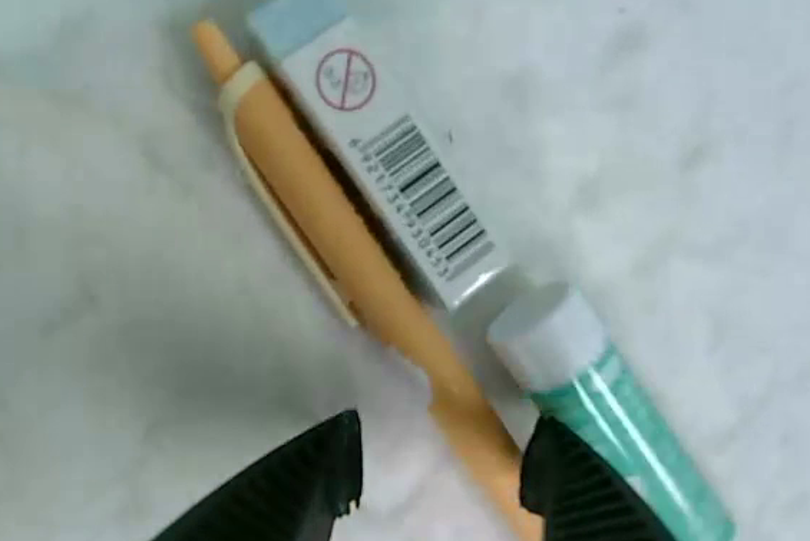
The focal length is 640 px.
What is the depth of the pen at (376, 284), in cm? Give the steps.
Physical size ≈ 1.6 cm
Opposite edges: (339, 310), (397, 270)
Size in pixels = √((397 − 339)² + (310 − 270)²) = 70 px
Depth = focal length × physical size / size in pixels = 640 × 1.6 / 70 = 14.6 cm
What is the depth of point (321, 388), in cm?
15.1
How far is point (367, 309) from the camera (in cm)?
14.1
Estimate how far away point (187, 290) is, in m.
0.142
